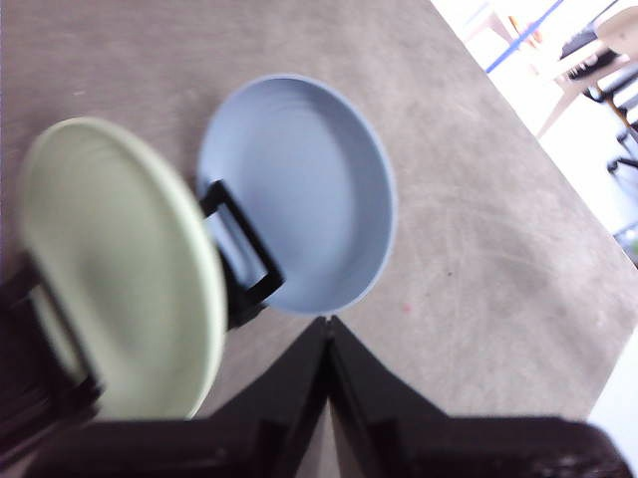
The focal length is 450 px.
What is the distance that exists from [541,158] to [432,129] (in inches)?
9.15

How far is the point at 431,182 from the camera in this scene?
0.615m

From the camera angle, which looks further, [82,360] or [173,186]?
[82,360]

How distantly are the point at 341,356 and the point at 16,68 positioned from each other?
47.3 cm

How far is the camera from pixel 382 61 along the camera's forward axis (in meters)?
0.677

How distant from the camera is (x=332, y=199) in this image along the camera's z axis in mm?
379

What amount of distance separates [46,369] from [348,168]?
267 millimetres

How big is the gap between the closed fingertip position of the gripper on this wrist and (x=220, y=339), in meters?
0.139

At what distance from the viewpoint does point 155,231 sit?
27.8 cm

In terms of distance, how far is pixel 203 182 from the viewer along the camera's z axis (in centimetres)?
41.4

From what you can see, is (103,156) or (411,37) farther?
(411,37)

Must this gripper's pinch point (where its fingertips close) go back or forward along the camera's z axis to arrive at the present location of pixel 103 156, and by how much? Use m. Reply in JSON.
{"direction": "forward", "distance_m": 0.154}

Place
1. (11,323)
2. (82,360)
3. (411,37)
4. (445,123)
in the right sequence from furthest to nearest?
(411,37)
(445,123)
(11,323)
(82,360)

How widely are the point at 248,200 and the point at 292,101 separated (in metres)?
0.100

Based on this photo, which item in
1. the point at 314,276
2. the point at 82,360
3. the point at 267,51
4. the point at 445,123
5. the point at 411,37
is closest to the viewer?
the point at 82,360

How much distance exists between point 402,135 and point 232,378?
15.66 inches

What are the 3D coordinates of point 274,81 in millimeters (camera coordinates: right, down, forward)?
(-40, -123, 352)

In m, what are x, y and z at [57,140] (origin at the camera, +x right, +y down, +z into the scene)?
(-0.165, -0.061, 0.279)

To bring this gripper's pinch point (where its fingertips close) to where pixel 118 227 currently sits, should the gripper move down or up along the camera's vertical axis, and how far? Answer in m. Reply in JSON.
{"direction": "up", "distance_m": 0.038}

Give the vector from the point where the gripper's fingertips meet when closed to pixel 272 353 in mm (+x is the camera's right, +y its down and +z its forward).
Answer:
(-51, 77, 302)

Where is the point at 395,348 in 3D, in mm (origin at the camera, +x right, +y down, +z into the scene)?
(73, 116, 483)

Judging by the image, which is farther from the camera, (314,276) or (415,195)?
(415,195)

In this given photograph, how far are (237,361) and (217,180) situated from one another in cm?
16.2

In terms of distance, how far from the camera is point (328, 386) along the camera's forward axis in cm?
11.5

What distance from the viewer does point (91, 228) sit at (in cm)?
31.4

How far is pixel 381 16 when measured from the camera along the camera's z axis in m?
0.726

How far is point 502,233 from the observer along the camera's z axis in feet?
2.093
